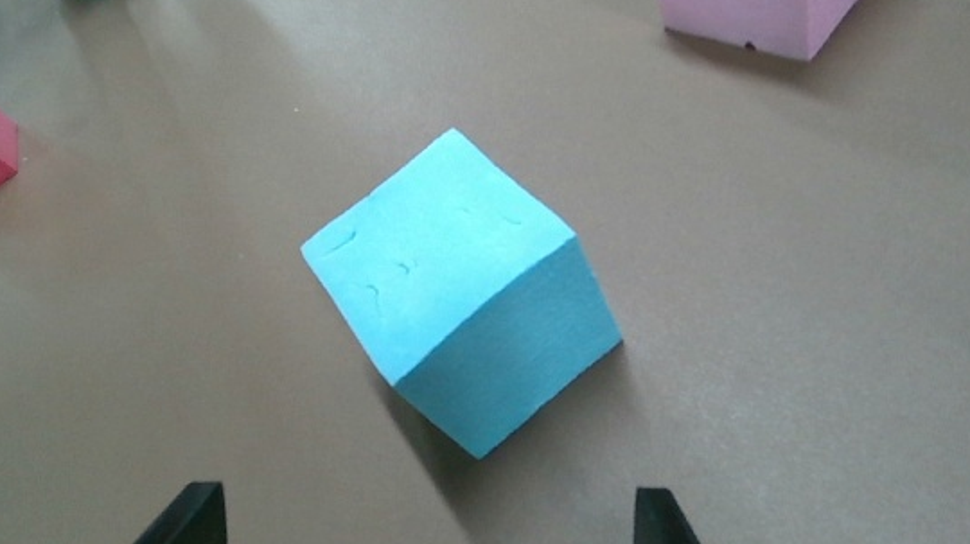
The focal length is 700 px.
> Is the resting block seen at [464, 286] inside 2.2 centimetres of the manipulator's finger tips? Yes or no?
No
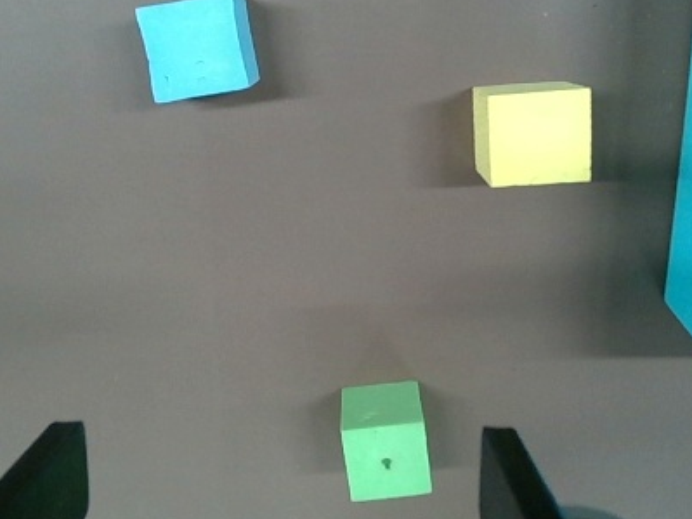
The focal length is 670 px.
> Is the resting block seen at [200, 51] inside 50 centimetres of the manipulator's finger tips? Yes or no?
Yes
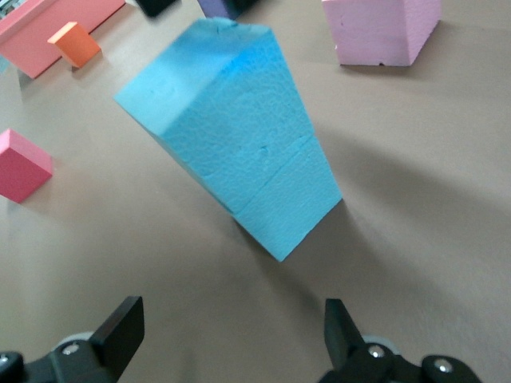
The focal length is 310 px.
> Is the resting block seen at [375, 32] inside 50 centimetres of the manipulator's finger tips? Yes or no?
Yes
